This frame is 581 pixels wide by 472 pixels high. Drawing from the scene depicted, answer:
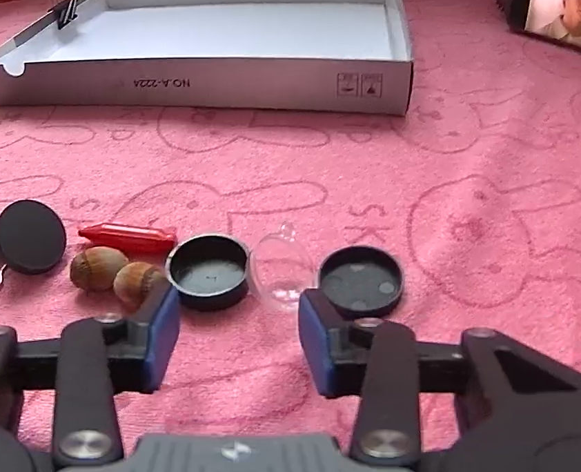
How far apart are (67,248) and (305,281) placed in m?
0.11

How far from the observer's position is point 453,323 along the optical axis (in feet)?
0.61

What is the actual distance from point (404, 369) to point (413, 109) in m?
0.25

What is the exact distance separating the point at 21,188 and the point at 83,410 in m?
0.23

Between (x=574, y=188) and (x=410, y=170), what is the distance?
3.62 inches

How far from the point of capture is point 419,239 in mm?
223

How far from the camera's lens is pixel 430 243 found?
0.723ft

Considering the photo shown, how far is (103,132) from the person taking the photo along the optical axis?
0.29 meters

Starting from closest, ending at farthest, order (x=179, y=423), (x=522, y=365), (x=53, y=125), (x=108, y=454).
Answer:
(x=108, y=454)
(x=522, y=365)
(x=179, y=423)
(x=53, y=125)

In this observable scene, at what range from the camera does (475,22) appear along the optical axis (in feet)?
1.41

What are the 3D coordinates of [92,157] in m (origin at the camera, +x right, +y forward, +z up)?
(-0.112, 0.275, 0.043)

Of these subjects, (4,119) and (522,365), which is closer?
(522,365)

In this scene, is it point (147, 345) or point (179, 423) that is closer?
point (147, 345)

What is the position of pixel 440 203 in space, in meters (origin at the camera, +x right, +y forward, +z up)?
(0.072, 0.240, 0.014)

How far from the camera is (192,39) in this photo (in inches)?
15.79

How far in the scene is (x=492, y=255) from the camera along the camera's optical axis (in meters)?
0.21

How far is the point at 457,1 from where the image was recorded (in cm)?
47.6

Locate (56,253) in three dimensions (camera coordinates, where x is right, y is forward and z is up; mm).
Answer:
(-102, 210, -10)

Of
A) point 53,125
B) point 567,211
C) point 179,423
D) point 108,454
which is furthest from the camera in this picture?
point 53,125

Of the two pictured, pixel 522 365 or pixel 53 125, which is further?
pixel 53 125

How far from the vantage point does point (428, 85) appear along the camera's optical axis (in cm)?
33.2

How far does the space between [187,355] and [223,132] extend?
151mm

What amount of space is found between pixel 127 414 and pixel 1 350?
0.10 m
